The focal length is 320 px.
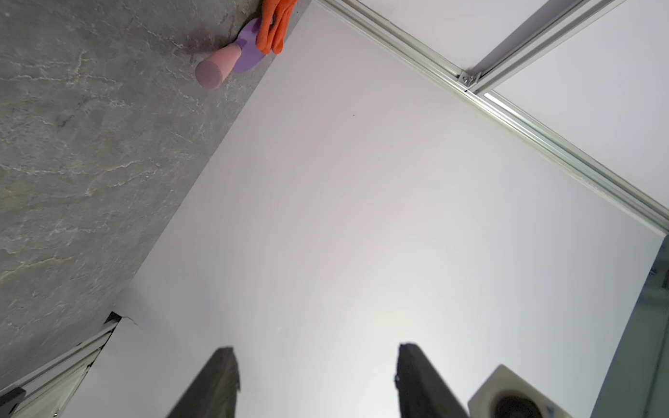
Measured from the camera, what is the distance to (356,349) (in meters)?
0.656

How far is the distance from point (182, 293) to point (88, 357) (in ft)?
0.526

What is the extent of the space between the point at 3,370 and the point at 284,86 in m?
0.551

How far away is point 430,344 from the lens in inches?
27.17

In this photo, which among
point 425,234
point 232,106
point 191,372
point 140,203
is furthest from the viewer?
point 425,234

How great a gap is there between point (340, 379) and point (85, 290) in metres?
0.462

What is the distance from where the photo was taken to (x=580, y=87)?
23.92 inches

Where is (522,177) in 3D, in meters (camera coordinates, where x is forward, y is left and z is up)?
(0.757, -0.418, 0.070)

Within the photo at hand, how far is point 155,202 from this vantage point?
1.378 ft

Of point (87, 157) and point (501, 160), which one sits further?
point (501, 160)

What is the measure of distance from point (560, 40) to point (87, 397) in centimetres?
94.0

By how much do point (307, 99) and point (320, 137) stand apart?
79mm

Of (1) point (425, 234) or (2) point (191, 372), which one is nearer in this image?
(2) point (191, 372)

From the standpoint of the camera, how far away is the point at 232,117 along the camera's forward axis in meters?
0.540

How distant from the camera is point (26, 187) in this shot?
0.196 metres

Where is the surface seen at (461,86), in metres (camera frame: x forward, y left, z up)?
(0.710, -0.273, 0.251)

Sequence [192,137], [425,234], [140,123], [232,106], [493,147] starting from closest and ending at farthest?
[140,123] < [192,137] < [232,106] < [425,234] < [493,147]

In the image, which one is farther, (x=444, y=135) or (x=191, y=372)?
(x=444, y=135)

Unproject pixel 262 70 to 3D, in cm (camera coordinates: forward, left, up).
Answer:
(55.0, 12.9, 23.0)

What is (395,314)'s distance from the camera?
67.7 cm

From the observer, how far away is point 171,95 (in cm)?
30.2

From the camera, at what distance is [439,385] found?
0.267 ft

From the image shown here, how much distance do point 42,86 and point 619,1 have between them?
0.620 meters
